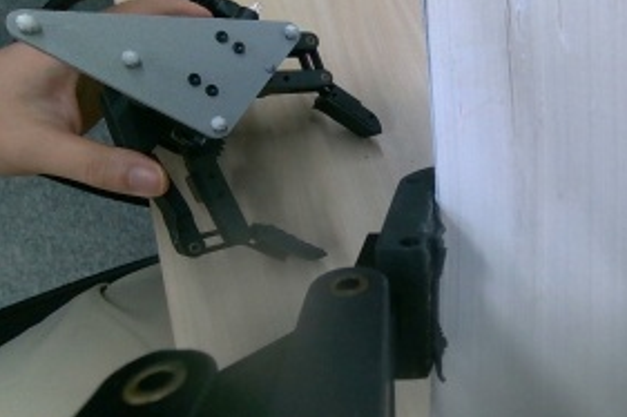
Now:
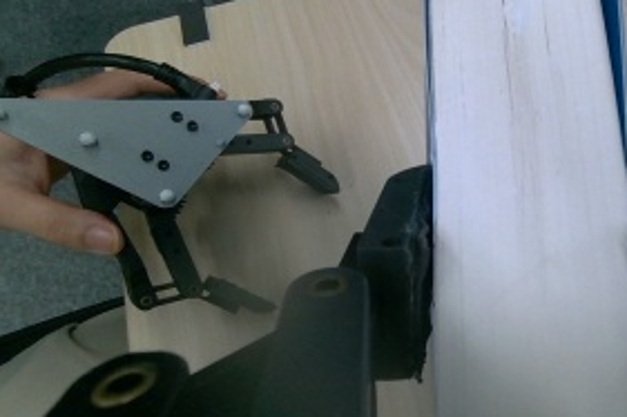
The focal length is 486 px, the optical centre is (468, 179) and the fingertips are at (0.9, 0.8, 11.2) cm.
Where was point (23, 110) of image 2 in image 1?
[58, 24]
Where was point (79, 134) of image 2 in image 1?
[121, 53]
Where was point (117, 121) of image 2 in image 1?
[160, 40]
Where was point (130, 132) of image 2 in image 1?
[175, 53]
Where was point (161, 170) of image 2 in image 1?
[210, 96]
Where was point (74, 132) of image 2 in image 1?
[116, 51]
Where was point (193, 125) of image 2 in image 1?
[239, 47]
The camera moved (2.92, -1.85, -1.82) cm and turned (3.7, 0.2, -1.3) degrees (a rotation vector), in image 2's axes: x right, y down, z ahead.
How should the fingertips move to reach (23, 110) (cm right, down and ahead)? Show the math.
In image 1: (58, 24)
Lens distortion: small
With the camera's turn undone = (58, 24) rotated by (-3.7, -0.2, 1.3) degrees = (66, 48)
Parallax in y = 48 - 110 = -62 px
Pixels from centre = 48 - 179 = -131 px
Depth = (focal length × move down - pixels from centre × move ahead) / parallax = (486 × (-1.85) - (-131) × (-1.82)) / (-62) = (-899.1 - 238.42) / (-62) = -1137.52 / (-62) = 18.3 cm
Right of the camera ≈ -16.9 cm
Down from the camera ≈ -2.6 cm
From the fingertips = (right, down, depth) - fingertips = (-16.9, -2.6, 18.3) - (0.9, 0.8, 11.2) = (-17.8, -3.4, 7.1) cm
Would closing now pinch that exact spot? no
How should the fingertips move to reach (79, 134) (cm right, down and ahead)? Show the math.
In image 1: (121, 53)
Lens distortion: small
With the camera's turn undone = (121, 53) rotated by (-3.7, -0.2, 1.3) degrees = (126, 78)
Parallax in y = 78 - 134 = -56 px
Pixels from centre = 78 - 179 = -101 px
Depth = (focal length × move down - pixels from centre × move ahead) / parallax = (486 × (-1.85) - (-101) × (-1.82)) / (-56) = (-899.1 - 183.82) / (-56) = -1082.92 / (-56) = 19.3 cm
Right of the camera ≈ -15.7 cm
Down from the camera ≈ -1.8 cm
From the fingertips = (right, down, depth) - fingertips = (-15.7, -1.8, 19.3) - (0.9, 0.8, 11.2) = (-16.6, -2.6, 8.1) cm
Would closing now pinch that exact spot? no
